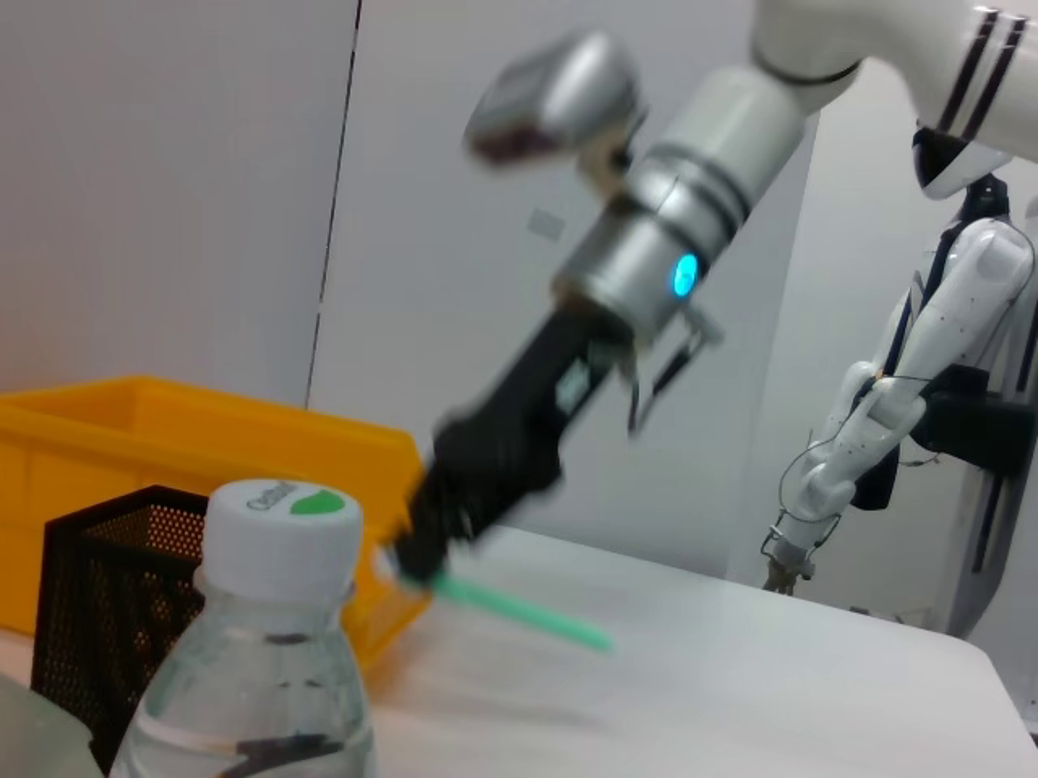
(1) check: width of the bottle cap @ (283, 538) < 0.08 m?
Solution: yes
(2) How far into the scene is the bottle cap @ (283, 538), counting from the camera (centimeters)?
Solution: 19.1 cm
